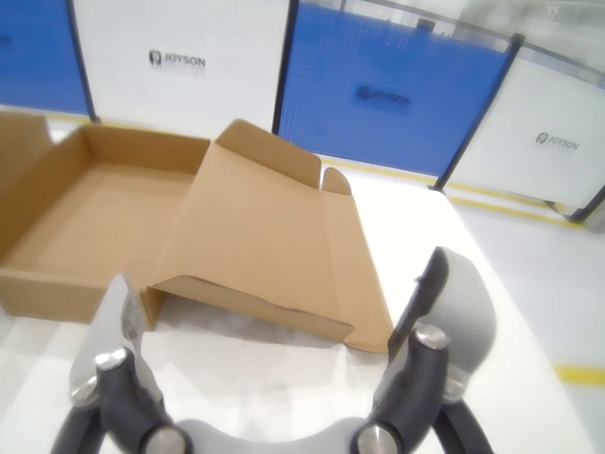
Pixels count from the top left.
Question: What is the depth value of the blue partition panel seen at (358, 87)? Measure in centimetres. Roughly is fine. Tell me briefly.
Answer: 198 cm or so.

